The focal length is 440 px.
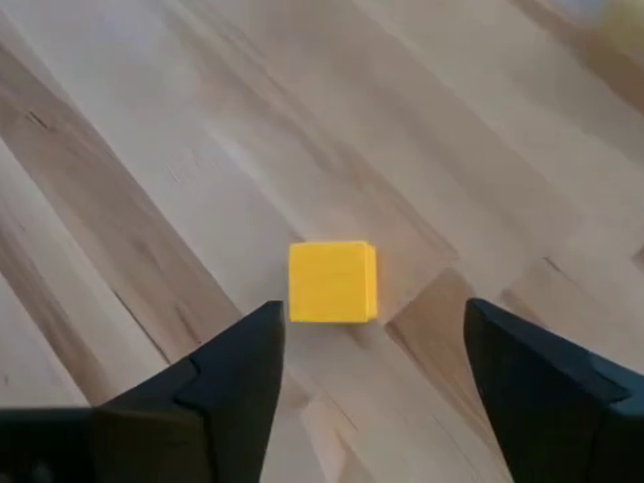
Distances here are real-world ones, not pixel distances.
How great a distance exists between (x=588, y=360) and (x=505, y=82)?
0.483ft

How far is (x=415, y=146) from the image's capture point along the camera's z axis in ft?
0.621

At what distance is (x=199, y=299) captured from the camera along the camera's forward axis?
0.677 feet

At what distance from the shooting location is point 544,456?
0.071m

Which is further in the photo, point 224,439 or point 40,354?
point 40,354

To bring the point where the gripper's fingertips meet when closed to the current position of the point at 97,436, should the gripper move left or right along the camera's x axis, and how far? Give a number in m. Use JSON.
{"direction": "left", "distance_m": 0.034}

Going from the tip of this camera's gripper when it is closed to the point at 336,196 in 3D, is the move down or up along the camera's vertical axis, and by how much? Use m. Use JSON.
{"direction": "up", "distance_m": 0.039}

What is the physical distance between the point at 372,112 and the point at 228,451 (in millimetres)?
161

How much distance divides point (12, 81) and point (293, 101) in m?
0.167

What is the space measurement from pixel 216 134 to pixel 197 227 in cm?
4.6

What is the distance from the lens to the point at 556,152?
0.175m

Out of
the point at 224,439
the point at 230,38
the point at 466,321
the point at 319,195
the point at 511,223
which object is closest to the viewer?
the point at 224,439

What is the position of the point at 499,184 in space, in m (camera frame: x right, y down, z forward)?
(0.074, -0.024, 0.179)

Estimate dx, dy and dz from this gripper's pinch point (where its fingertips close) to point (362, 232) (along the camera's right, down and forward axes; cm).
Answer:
(0.3, -2.3, 8.2)

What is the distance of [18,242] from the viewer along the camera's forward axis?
0.770ft

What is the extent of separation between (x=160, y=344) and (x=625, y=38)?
24.4 centimetres

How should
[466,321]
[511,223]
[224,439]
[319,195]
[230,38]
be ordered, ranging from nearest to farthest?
[224,439], [466,321], [511,223], [319,195], [230,38]

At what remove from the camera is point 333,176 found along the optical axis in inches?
7.75

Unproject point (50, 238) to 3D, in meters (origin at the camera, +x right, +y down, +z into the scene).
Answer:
(-0.141, -0.002, 0.230)

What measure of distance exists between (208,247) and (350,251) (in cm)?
8.0

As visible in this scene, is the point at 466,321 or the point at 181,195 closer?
the point at 466,321

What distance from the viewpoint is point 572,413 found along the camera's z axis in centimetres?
6.4

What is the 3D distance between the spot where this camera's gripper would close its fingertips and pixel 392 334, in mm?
79

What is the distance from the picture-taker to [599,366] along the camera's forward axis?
6.7 centimetres

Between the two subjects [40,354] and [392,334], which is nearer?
[392,334]

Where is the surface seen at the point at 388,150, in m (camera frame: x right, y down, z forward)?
(0.030, -0.040, 0.192)

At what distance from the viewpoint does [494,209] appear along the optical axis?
179mm
